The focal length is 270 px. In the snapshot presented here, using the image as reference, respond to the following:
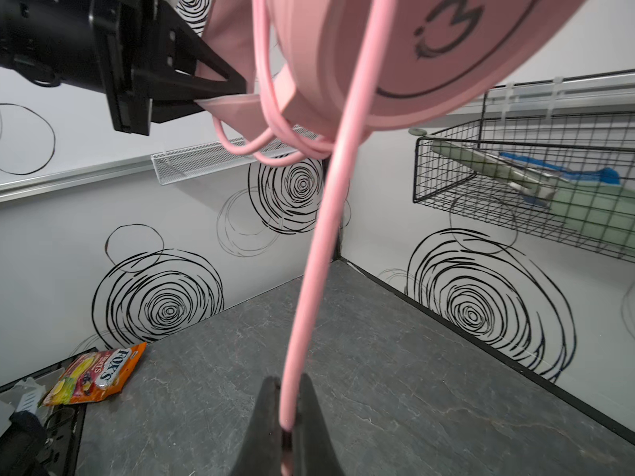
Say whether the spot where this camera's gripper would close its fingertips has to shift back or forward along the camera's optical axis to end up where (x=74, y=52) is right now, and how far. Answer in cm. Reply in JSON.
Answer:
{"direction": "forward", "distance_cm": 5.4}

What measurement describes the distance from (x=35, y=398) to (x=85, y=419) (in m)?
0.144

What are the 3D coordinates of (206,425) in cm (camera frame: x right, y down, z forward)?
(-19.1, 30.1, 43.6)

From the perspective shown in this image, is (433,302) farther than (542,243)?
Yes

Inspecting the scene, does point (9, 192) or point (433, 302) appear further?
point (433, 302)

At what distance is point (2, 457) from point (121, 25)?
0.468 m

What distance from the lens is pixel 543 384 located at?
0.509 metres

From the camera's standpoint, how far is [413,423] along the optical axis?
43.7 cm

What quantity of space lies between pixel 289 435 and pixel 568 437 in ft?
1.772

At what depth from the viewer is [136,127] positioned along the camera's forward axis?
203mm

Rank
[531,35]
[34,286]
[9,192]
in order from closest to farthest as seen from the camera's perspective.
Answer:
1. [531,35]
2. [9,192]
3. [34,286]

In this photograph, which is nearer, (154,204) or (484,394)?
(484,394)

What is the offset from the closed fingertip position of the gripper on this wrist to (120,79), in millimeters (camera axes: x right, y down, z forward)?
(-120, -150, 70)

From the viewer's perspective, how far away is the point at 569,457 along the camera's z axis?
0.400 metres

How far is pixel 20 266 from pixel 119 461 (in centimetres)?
41.8

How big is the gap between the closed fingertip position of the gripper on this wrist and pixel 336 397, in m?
0.442

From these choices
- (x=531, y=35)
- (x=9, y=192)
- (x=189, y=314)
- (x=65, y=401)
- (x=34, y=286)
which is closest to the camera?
(x=531, y=35)

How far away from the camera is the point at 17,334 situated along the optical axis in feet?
1.642

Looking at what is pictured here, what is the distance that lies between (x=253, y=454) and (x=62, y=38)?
228 mm

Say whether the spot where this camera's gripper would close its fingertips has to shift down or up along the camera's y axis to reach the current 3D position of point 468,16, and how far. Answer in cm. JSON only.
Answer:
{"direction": "up", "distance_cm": 11.2}

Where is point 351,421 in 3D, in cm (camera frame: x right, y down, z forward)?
(5.1, 27.8, 44.2)

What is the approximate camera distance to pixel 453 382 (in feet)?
1.625

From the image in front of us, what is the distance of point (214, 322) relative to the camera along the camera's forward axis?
65.5 centimetres

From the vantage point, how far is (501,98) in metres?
0.421

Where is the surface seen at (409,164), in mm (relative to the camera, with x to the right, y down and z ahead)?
(206, -159, 641)

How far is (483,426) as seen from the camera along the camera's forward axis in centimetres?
43.3

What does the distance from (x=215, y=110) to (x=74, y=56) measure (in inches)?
3.52
